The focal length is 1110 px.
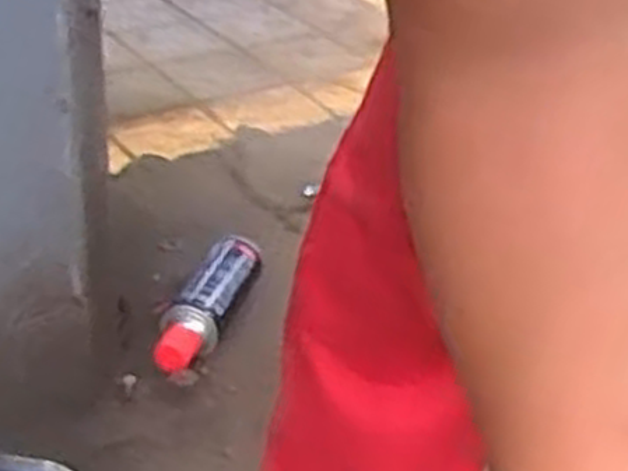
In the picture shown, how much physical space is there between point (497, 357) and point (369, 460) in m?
0.23

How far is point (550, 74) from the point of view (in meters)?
0.34

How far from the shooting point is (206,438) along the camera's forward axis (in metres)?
0.93

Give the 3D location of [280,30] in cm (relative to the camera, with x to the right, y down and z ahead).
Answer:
(-6.0, -34.4, 188.9)

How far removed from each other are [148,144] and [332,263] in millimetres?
1048

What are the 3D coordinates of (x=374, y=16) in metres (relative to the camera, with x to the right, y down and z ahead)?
(0.094, -0.354, 1.842)

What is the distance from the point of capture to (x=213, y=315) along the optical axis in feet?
3.47

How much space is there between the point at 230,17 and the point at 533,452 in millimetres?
1659

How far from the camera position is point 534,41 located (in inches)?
13.35

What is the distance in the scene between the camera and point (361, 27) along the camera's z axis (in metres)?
1.81

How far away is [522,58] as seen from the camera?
0.34 m

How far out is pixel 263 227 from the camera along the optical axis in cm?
126.7

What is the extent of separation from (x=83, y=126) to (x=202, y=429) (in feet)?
0.92

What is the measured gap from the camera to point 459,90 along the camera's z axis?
1.140 feet

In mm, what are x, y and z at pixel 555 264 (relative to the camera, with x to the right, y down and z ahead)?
(73, 9, 349)

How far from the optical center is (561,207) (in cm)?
34.8
